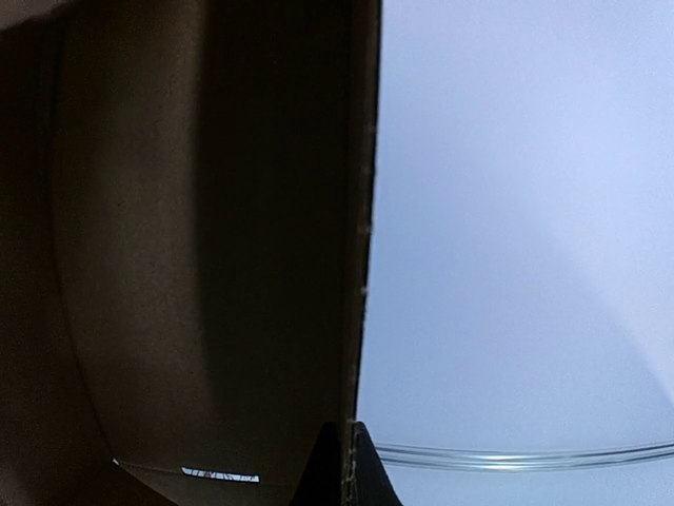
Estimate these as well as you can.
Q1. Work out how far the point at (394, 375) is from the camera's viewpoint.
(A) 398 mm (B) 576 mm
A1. (B)

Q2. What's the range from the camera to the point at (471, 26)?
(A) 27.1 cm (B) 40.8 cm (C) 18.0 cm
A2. (B)

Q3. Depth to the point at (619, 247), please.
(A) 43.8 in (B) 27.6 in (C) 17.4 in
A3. (C)

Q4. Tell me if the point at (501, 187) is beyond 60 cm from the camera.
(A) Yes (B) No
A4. (B)

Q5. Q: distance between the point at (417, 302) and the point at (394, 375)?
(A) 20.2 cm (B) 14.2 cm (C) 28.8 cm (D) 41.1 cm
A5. (B)

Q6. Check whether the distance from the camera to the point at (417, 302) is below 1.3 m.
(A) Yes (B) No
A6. (A)

